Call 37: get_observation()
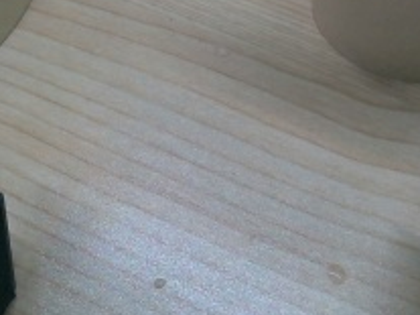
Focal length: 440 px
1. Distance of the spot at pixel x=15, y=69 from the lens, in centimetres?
12.4 cm.
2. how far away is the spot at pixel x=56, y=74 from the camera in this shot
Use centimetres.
12.4 cm.
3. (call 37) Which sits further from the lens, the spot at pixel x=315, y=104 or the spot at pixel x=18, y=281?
The spot at pixel x=315, y=104.
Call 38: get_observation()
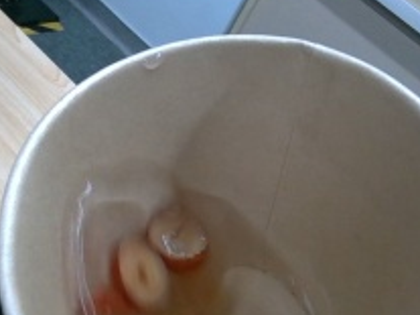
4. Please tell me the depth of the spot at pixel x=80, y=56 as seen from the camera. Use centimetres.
159.9 cm.
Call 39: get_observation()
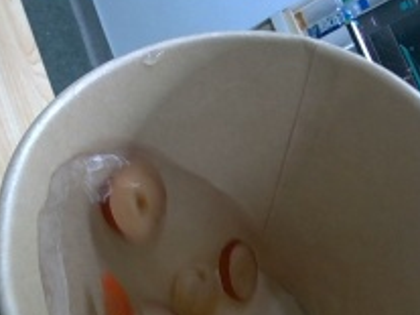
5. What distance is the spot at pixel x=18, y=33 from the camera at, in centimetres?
49.3 cm.
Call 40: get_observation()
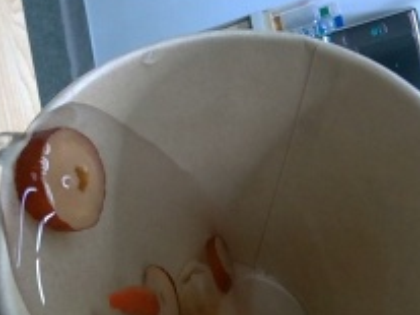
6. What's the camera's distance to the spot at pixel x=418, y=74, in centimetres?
170.0 cm.
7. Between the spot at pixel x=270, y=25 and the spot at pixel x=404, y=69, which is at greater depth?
The spot at pixel x=404, y=69.
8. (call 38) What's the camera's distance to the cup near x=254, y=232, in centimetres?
13.8 cm.
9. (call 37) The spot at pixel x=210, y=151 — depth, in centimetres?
11.5 cm.
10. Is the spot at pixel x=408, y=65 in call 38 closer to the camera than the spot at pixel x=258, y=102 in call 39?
No.
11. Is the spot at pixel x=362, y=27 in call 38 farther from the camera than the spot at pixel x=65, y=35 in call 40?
No.
